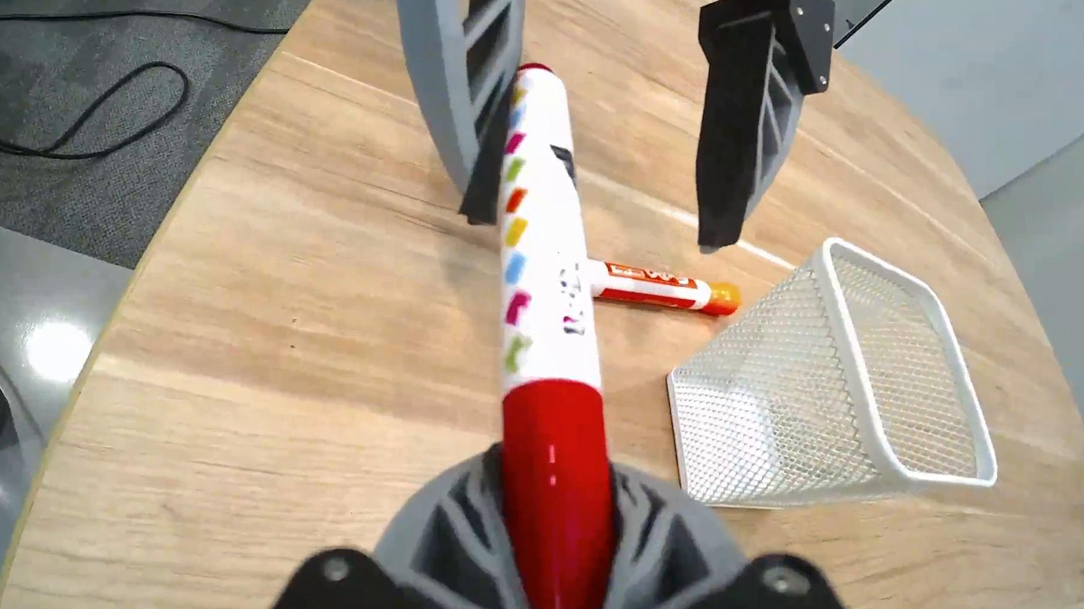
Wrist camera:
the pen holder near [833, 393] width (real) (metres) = 0.09
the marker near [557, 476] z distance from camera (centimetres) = 8
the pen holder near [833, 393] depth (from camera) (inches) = 8
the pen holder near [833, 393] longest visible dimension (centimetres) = 14
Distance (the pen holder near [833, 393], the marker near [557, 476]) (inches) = 6
